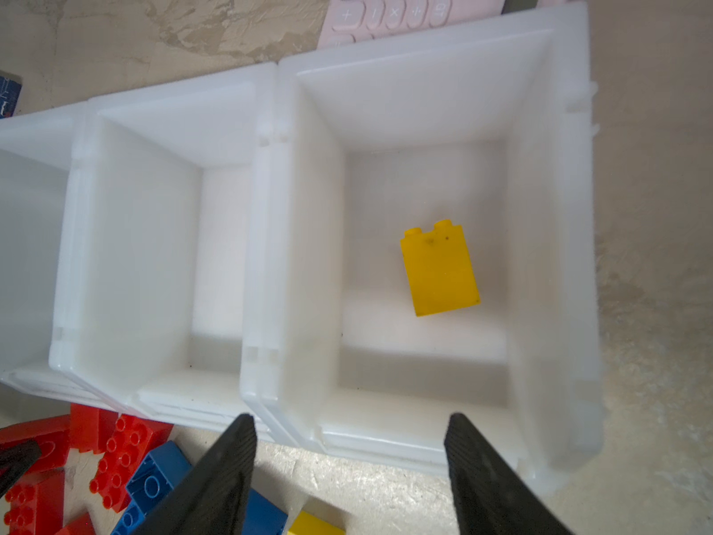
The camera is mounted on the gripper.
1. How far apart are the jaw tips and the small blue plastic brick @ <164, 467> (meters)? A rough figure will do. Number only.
0.19
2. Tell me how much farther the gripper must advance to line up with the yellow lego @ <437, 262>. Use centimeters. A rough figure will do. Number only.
7
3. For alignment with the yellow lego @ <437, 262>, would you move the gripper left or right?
right
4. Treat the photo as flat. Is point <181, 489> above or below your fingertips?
below
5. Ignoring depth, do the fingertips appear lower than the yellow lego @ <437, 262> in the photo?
yes
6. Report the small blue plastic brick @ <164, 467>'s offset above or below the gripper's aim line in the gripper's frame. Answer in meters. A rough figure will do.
down by 0.12
